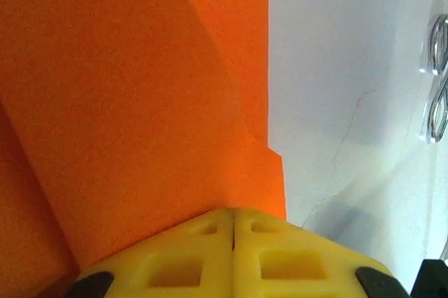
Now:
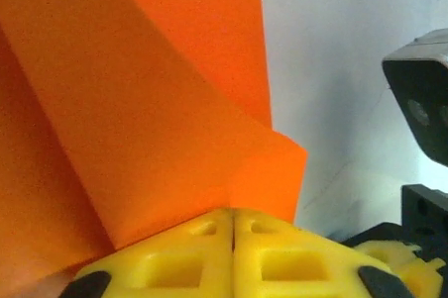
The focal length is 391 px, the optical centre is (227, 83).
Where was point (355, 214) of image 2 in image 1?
hidden
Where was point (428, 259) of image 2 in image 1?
out of view
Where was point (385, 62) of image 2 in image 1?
moved
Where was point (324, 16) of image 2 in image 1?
[289, 61]
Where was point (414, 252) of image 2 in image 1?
out of view
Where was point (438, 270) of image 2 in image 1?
out of view
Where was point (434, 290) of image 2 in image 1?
out of view
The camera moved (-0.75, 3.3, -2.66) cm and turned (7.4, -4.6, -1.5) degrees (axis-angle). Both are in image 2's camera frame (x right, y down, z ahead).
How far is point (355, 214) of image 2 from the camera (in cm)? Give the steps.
Same point in image 1: hidden, so can't triangulate
Estimated depth ≈ 17.5 cm
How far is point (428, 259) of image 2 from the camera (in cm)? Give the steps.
Same point in image 1: out of view, so can't triangulate
Estimated depth ≈ 11.5 cm
